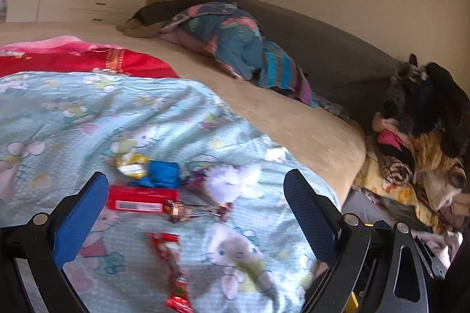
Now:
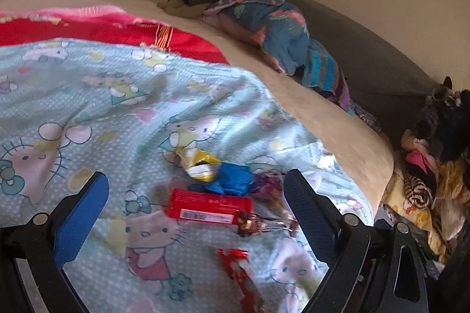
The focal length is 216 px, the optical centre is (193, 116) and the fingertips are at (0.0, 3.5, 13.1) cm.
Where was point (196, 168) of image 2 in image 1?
[128, 167]
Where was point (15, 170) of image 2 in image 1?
out of view
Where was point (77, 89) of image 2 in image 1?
[36, 114]
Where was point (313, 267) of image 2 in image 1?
[251, 249]
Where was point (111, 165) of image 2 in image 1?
[59, 168]
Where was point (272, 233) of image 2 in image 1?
[202, 219]
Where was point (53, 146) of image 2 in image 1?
[18, 159]
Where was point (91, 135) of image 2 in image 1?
[46, 148]
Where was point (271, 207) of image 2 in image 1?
[202, 197]
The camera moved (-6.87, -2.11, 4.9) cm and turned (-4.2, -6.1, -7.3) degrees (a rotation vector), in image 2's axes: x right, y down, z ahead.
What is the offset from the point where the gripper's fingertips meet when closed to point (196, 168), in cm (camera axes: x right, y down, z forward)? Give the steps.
Same point in image 1: (128, 167)
Lens distortion: too large to triangulate
Estimated depth ≈ 24.5 cm
Right of the camera = (x - centre x) × depth / focal length = (196 - 193) × 24.5 / 216 = 0.3 cm
Down from the camera = (y - centre y) × depth / focal length = (168 - 116) × 24.5 / 216 = 5.9 cm
From the fingertips = (right, down, depth) - fingertips = (0.3, 5.9, 24.5) - (0.0, 3.5, 13.1) = (0.3, 2.4, 11.4) cm
Between the fingers? no
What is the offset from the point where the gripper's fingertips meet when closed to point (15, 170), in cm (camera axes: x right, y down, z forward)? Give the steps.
Same point in image 1: out of view, so can't triangulate
Estimated depth ≈ 16.2 cm
Right of the camera ≈ -18.5 cm
Down from the camera ≈ 5.6 cm
From the fingertips = (right, down, depth) - fingertips = (-18.5, 5.6, 16.2) - (0.0, 3.5, 13.1) = (-18.5, 2.1, 3.1) cm
Between the fingers? no
